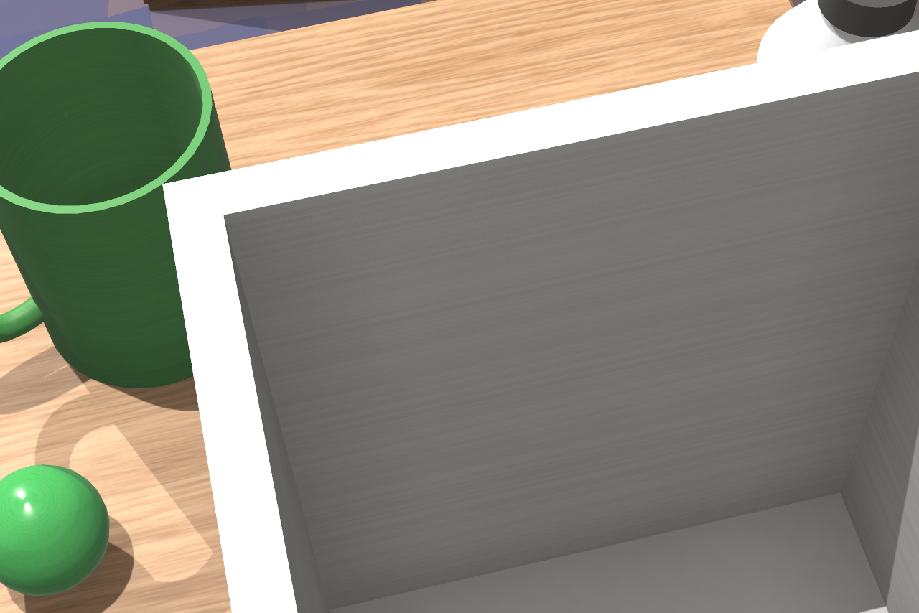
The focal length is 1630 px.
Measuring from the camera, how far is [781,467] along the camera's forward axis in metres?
0.526

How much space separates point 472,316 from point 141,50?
200mm

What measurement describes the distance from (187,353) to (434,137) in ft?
0.784

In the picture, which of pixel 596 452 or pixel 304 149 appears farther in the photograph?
pixel 304 149

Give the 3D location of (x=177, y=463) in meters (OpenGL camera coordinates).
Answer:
(-0.099, -0.055, -0.573)

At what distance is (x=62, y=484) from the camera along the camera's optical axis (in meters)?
0.526

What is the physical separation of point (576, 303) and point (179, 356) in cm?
20.8

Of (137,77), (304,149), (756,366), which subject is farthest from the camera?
(304,149)

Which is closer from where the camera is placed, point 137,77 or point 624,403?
point 624,403

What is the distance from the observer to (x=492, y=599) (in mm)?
536

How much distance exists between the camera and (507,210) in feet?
1.241

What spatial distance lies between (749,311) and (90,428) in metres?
0.257

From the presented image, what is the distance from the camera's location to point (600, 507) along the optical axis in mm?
519

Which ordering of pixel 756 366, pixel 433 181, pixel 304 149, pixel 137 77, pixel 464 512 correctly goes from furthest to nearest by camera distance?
pixel 304 149 → pixel 137 77 → pixel 464 512 → pixel 756 366 → pixel 433 181

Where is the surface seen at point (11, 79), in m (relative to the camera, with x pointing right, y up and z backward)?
(-0.149, 0.076, -0.544)

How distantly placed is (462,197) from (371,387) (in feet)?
0.255

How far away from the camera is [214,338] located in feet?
1.110

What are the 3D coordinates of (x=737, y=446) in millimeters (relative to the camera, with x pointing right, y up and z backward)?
(86, -43, -506)

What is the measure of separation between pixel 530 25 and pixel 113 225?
0.780 ft

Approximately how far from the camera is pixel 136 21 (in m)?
1.958

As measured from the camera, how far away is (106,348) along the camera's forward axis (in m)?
0.569

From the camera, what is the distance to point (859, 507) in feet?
1.757

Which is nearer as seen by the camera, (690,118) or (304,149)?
(690,118)
